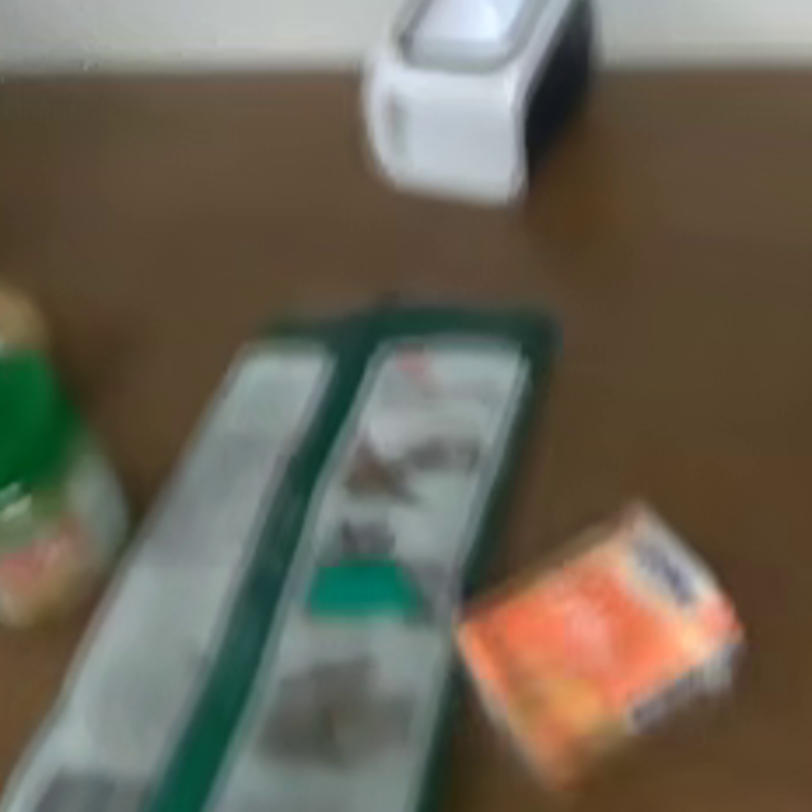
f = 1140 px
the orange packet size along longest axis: 0.077 meters
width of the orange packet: 0.055 meters
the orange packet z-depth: 0.335 meters
